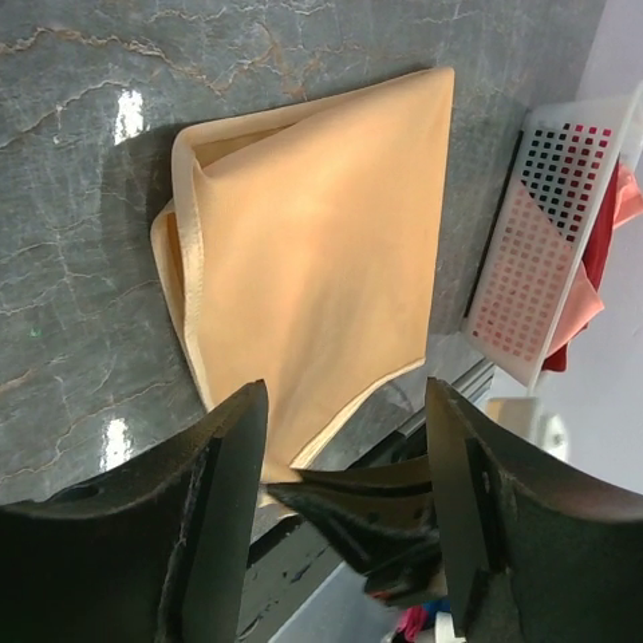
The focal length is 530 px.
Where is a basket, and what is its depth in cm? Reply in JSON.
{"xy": [574, 141], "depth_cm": 51.9}
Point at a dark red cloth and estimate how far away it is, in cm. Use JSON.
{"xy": [600, 241], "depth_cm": 63.1}
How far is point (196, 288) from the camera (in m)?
0.21
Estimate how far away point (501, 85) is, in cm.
47.0
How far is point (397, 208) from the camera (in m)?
0.35
